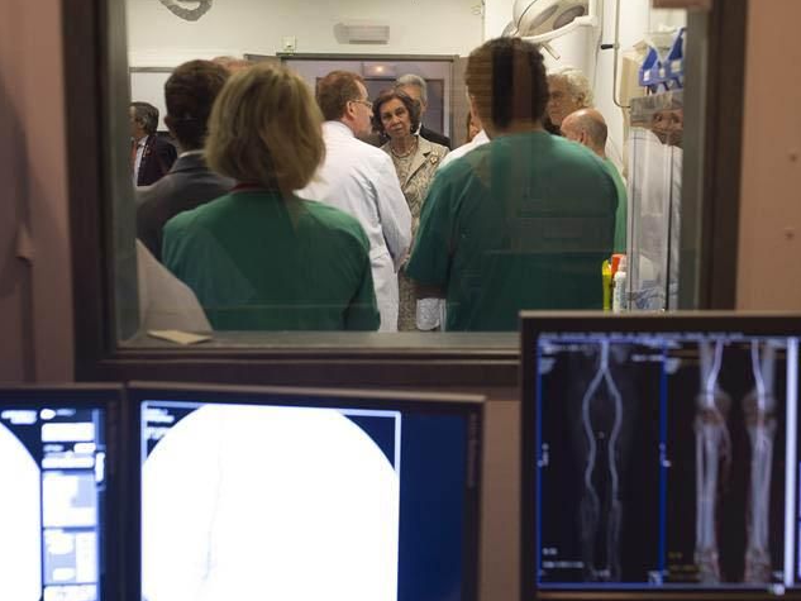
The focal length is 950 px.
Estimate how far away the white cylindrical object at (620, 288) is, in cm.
223.2
